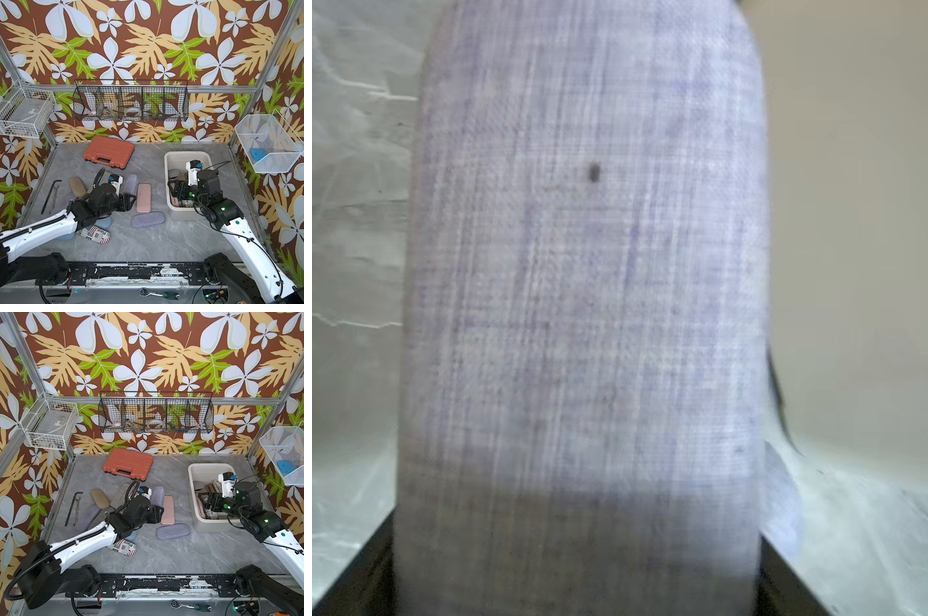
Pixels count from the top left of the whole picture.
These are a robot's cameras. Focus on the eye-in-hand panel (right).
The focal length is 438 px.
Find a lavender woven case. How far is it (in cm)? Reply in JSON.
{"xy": [584, 296], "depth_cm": 6.4}
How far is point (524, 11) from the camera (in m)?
0.068
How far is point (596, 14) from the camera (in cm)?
6.7
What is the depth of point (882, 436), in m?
0.220
